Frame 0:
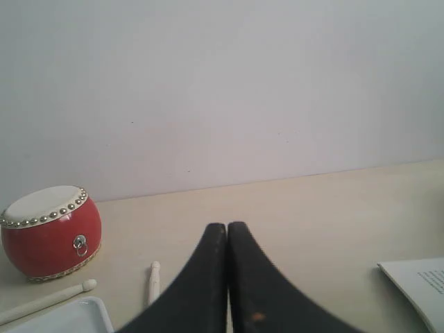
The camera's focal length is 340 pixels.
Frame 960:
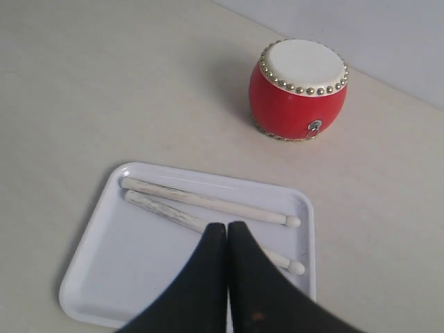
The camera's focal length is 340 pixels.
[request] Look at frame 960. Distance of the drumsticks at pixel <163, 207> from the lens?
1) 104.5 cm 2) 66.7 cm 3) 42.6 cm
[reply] 3)
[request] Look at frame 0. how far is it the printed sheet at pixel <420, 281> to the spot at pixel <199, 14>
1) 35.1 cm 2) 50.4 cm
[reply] 2)
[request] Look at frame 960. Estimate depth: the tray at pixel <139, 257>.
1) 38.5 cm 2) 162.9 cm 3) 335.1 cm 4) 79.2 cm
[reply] 1)
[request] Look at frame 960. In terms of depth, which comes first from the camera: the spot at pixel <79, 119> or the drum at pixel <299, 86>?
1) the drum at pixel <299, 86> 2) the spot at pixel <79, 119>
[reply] 1)
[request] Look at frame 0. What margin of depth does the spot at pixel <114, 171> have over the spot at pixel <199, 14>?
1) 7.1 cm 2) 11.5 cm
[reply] 2)
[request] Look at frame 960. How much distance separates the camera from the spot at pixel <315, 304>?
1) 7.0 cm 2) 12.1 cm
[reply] 1)
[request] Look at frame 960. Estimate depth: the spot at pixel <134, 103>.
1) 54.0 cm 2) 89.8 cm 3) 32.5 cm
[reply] 1)
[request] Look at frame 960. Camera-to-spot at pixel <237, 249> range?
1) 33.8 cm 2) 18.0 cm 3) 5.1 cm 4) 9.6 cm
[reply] 4)
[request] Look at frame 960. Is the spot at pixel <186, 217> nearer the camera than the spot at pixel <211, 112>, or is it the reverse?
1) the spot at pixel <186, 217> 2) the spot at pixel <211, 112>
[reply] 1)
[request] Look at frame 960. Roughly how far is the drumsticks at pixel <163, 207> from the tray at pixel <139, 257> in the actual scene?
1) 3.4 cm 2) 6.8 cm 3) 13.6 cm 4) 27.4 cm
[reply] 2)
